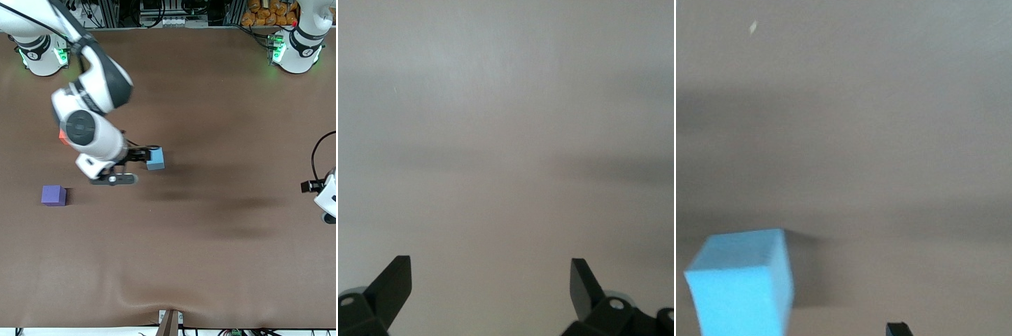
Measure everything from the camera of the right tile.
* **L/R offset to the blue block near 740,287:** 23 mm to the left
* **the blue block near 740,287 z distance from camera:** 257 mm
